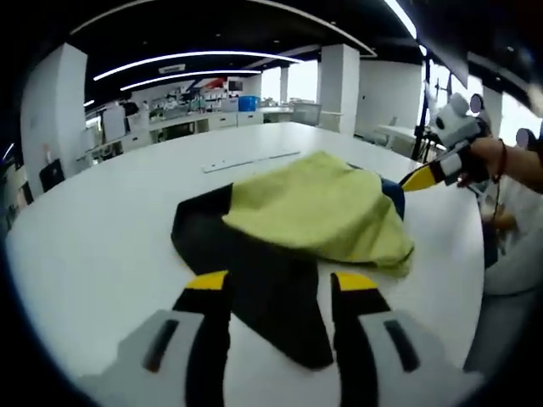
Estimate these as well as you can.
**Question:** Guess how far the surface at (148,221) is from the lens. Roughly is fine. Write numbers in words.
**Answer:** two hundred forty-one millimetres

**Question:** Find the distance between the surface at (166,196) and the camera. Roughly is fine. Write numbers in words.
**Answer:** three hundred eleven millimetres

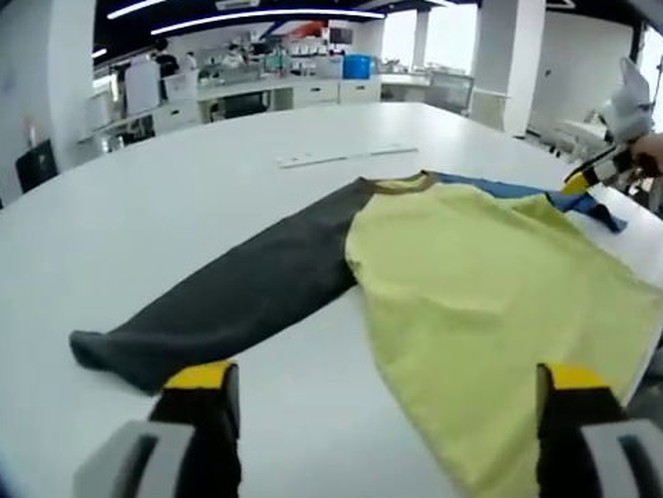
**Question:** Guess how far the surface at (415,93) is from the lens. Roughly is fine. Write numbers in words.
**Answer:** two thousand eight hundred one millimetres

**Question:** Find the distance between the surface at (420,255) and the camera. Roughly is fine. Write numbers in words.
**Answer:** two hundred ninety-eight millimetres

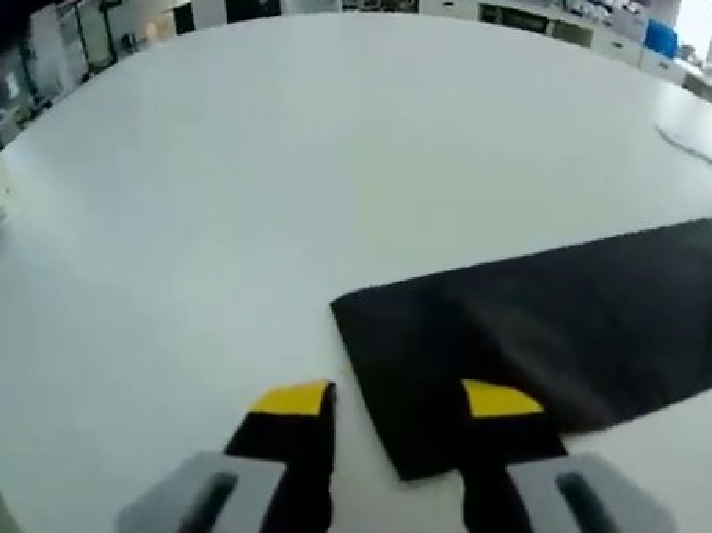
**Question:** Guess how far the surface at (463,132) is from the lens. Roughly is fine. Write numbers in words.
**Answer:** two hundred fifty-eight millimetres

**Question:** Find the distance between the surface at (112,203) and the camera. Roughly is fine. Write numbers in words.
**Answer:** two hundred thirty-four millimetres

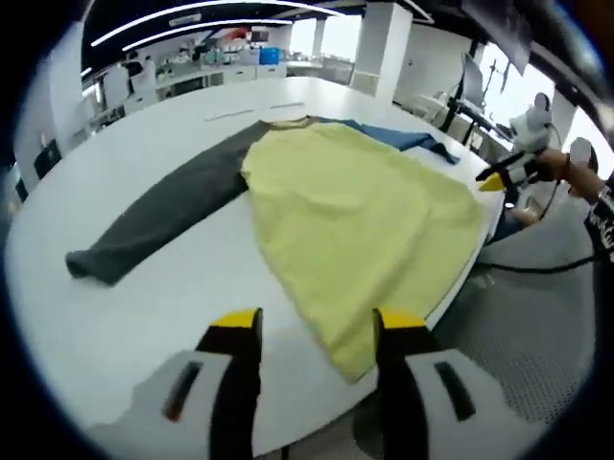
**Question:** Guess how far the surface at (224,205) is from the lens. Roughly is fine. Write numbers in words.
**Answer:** two hundred twenty-two millimetres

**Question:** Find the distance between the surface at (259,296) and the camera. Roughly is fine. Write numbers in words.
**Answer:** one hundred fifty-eight millimetres

